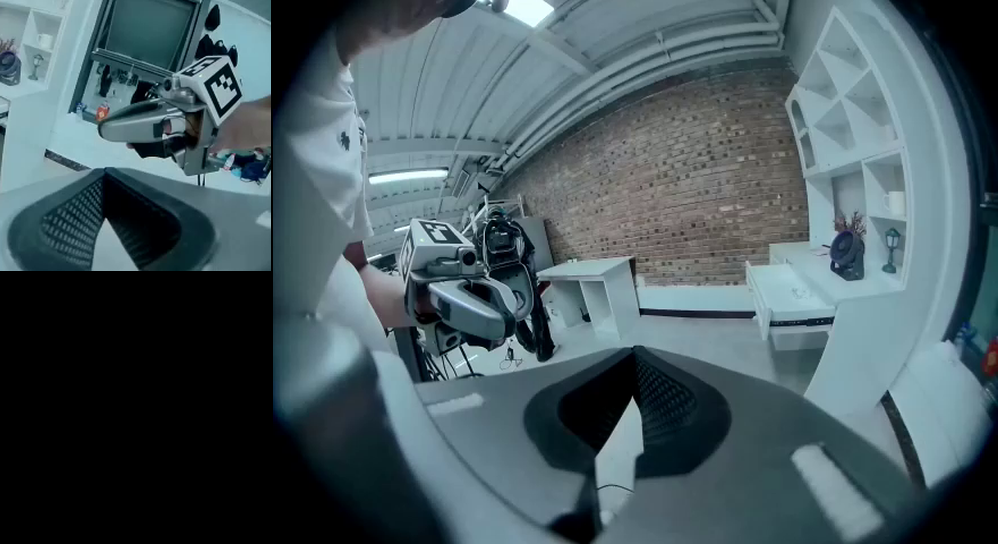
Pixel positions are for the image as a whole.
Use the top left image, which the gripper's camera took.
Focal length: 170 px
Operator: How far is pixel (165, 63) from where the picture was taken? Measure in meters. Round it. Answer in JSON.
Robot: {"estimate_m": 1.7}
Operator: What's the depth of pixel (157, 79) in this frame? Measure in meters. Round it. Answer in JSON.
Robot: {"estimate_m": 1.6}
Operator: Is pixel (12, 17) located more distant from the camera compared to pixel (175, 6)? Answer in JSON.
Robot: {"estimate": false}
